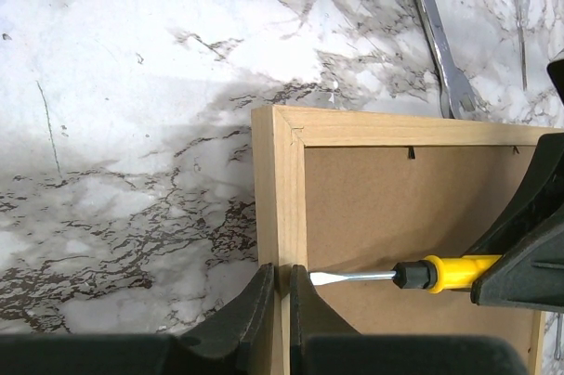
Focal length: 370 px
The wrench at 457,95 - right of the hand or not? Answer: yes
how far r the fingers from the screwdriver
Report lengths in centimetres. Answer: 8.1 cm
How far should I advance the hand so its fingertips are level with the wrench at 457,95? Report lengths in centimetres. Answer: 19.6 cm
